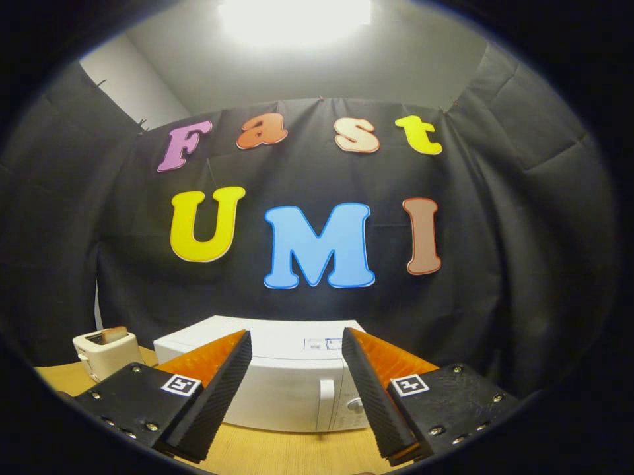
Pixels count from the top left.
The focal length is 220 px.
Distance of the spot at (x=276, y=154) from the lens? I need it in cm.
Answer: Depth: 75.1 centimeters.
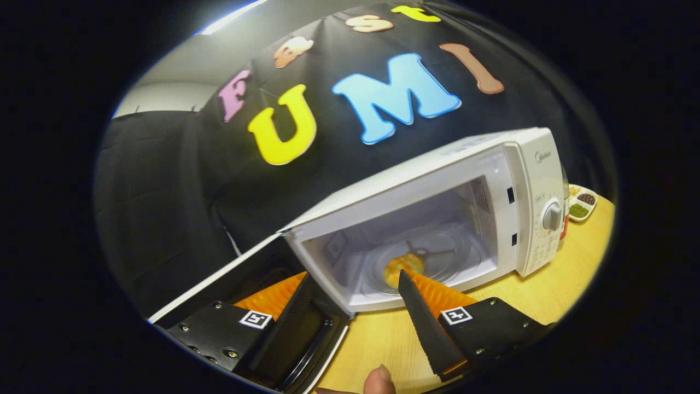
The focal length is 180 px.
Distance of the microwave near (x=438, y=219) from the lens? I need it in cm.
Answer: Depth: 43.2 centimeters.
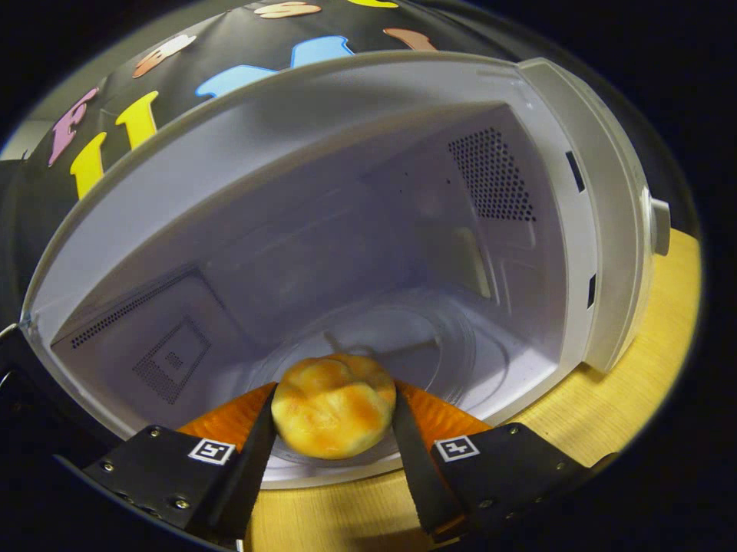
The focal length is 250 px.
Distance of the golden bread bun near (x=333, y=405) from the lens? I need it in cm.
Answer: Depth: 9.8 centimeters.
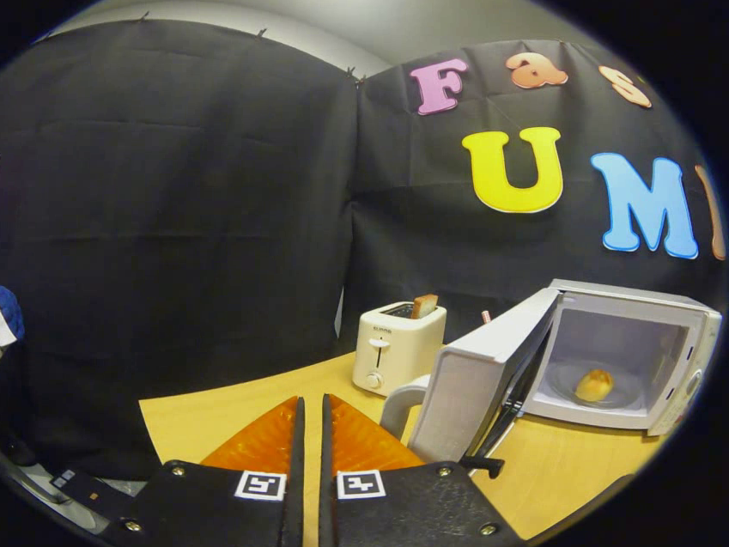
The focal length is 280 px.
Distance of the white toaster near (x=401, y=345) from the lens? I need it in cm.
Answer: Depth: 42.6 centimeters.
